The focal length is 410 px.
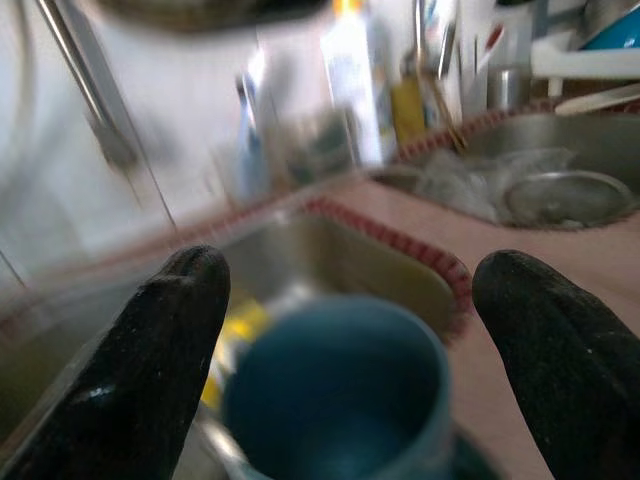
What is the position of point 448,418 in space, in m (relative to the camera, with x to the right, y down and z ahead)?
(0.038, 0.056, 0.123)

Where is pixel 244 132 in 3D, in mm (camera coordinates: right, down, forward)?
(-102, -134, 514)

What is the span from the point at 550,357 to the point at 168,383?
0.220ft

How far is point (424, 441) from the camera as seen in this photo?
0.111 metres

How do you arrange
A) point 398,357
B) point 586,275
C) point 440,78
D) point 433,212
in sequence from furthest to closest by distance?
point 440,78, point 433,212, point 586,275, point 398,357

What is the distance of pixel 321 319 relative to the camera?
18.0cm

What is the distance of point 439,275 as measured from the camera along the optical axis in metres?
0.355

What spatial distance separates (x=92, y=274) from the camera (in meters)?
0.473

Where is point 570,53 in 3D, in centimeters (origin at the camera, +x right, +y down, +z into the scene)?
(42.9, -31.9, 69.3)

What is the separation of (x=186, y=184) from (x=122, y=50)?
0.586 ft

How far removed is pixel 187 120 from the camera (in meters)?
0.537

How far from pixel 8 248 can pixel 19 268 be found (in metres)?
0.028

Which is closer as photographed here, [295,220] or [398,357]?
[398,357]

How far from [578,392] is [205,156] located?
55.8cm

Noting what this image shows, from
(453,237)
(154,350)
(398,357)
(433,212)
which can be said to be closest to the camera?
(154,350)

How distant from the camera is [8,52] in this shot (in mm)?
422

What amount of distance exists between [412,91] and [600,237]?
0.429 meters

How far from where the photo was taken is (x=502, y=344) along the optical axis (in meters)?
0.089

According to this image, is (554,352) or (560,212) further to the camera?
(560,212)

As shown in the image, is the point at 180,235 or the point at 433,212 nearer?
the point at 433,212

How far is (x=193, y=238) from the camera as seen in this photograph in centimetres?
50.9

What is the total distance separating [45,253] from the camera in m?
0.496

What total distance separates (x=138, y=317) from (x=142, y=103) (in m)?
0.512
